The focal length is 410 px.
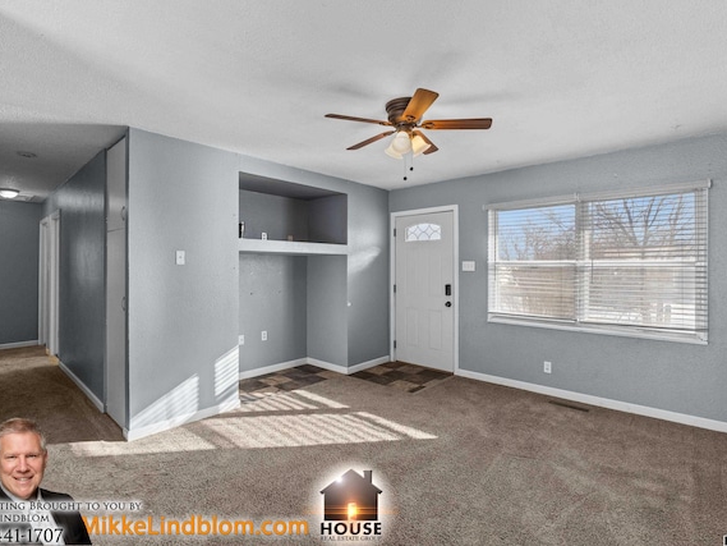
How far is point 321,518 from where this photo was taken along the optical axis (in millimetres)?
2209

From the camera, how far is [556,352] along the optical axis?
13.6ft

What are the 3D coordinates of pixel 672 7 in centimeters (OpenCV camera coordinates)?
(130, -112, 171)

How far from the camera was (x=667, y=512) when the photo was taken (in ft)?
7.34

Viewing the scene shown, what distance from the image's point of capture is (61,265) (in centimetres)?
521

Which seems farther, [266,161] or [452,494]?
[266,161]

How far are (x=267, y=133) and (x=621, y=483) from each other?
3.50m

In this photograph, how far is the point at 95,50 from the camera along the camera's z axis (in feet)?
6.64

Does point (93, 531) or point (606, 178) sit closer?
point (93, 531)

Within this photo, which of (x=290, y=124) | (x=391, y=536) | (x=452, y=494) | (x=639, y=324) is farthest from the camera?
(x=639, y=324)

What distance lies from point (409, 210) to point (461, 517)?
12.8 feet

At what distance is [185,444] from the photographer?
3082 mm

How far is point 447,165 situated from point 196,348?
3.09m

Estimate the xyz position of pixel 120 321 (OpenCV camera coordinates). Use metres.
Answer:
(-2.00, 0.40, 3.33)

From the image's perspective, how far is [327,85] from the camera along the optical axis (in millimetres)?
2425

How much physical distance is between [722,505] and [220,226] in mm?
4033

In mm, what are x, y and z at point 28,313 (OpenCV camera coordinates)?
(-5374, 654, 6489)

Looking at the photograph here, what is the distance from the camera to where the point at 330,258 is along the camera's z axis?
5265mm

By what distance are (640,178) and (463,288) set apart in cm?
209

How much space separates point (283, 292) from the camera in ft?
17.5

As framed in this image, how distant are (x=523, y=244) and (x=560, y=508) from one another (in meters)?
2.76

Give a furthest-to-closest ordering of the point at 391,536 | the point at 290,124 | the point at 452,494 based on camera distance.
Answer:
the point at 290,124 → the point at 452,494 → the point at 391,536

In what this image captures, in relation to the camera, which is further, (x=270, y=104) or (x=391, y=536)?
(x=270, y=104)
